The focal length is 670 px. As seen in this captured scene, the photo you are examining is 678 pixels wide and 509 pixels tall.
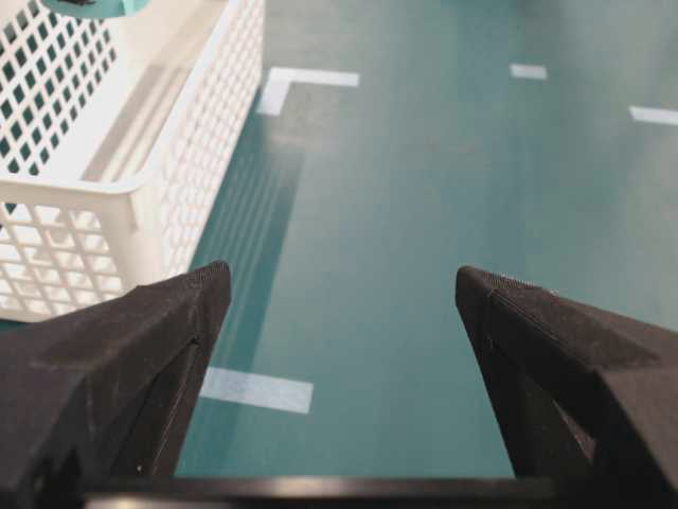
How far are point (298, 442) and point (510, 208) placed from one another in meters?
0.215

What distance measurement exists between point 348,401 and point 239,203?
0.517 feet

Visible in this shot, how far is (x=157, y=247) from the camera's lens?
0.311 meters

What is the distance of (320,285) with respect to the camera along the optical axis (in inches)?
15.42

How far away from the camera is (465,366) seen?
0.358 metres

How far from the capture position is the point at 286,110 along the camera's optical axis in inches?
19.86

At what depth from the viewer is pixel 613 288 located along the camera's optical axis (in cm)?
39.9

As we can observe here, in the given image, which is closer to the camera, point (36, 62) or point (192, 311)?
point (192, 311)

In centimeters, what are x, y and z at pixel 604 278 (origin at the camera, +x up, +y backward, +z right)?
(-1.7, -40.4, 16.6)

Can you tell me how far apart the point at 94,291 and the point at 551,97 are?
38.2 centimetres

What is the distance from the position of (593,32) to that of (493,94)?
150mm

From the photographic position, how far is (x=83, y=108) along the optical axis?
46.6 cm

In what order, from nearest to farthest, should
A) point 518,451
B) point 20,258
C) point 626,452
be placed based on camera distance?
point 626,452, point 518,451, point 20,258

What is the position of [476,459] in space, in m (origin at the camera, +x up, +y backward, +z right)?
(-0.101, -0.323, 0.071)

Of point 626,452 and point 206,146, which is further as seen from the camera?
point 206,146

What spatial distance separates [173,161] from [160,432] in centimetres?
20.2

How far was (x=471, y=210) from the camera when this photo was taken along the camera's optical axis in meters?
0.440

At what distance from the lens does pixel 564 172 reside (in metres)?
0.469

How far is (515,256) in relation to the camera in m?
0.413

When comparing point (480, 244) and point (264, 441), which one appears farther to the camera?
point (480, 244)

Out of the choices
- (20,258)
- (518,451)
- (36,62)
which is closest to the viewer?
(518,451)

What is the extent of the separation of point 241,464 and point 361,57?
0.362 metres

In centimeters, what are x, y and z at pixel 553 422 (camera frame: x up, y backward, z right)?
(-3.3, -13.0, 4.4)
